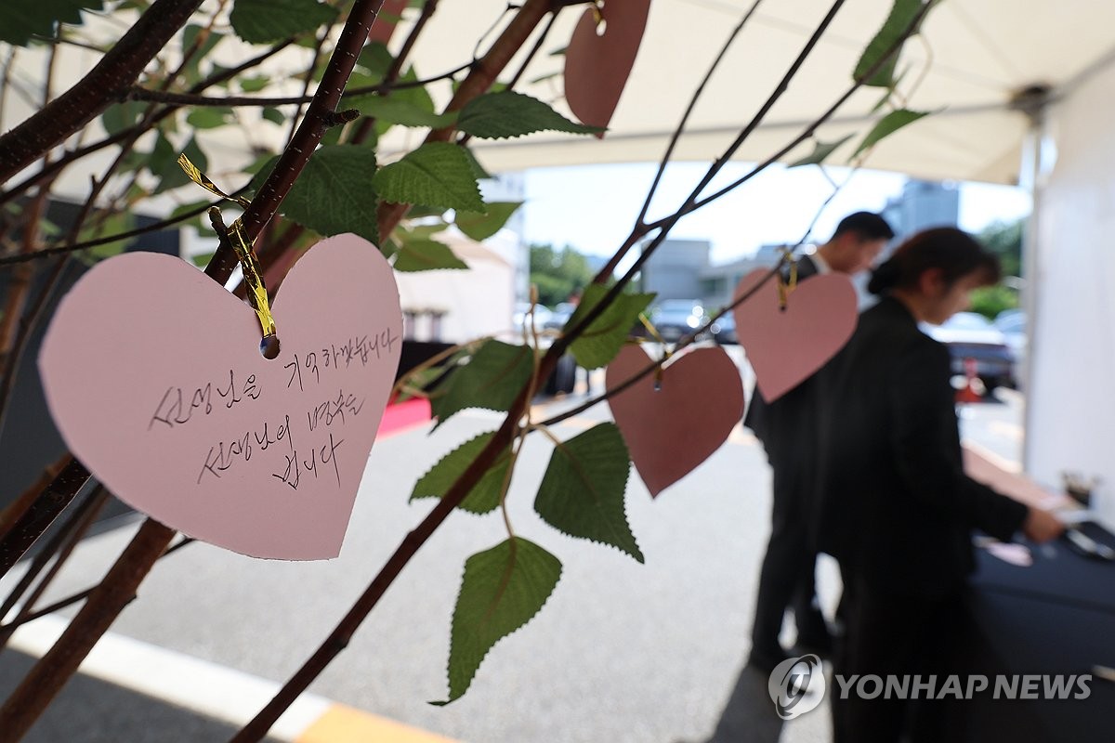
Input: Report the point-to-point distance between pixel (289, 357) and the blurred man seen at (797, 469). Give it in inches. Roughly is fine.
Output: 102 inches
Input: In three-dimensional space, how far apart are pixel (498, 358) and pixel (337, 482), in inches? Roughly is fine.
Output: 8 inches
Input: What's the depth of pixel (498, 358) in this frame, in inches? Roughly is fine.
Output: 26 inches
